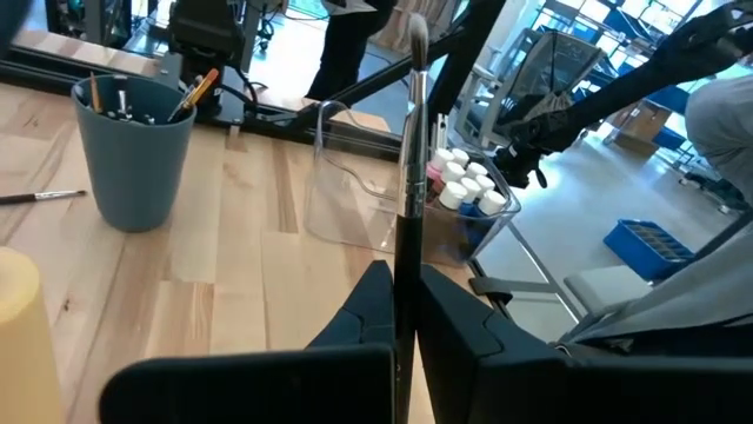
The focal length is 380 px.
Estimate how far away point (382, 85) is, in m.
0.572
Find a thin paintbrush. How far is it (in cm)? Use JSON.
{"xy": [412, 190], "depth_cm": 9.2}
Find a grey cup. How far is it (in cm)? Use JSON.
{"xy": [134, 152], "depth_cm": 29.4}
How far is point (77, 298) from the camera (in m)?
0.290
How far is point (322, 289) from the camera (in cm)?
39.0
